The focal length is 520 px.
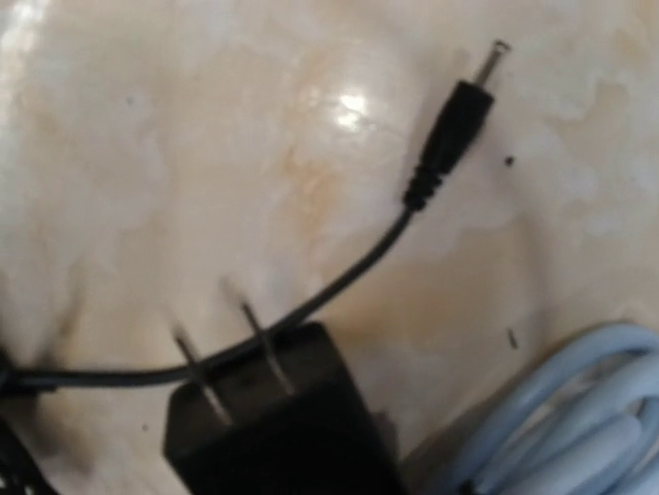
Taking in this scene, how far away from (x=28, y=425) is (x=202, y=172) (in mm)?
67

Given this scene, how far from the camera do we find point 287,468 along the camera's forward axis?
9.2 centimetres

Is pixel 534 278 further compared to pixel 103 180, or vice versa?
pixel 534 278

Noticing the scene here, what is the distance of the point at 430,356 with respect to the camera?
0.12 m

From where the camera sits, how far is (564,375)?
11.5 cm

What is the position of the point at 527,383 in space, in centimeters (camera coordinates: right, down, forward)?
(4.8, 3.2, 11.7)

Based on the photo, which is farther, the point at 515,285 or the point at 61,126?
the point at 515,285

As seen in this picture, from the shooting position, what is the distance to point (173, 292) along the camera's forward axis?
102mm

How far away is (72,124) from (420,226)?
0.07 meters

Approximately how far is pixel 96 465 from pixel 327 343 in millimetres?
60

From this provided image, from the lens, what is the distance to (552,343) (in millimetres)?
122

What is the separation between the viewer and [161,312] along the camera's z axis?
0.337 ft

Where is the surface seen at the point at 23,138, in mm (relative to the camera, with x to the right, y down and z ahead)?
(-57, -21, 90)

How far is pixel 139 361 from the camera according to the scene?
104 millimetres

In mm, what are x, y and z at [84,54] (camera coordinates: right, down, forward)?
(-44, -36, 89)

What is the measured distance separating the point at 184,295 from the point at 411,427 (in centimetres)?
6.1

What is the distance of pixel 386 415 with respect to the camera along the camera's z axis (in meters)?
0.12

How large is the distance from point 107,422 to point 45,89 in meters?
0.07

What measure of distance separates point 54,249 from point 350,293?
60mm

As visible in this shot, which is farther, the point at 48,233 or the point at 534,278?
the point at 534,278

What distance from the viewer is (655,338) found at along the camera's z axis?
0.12 metres
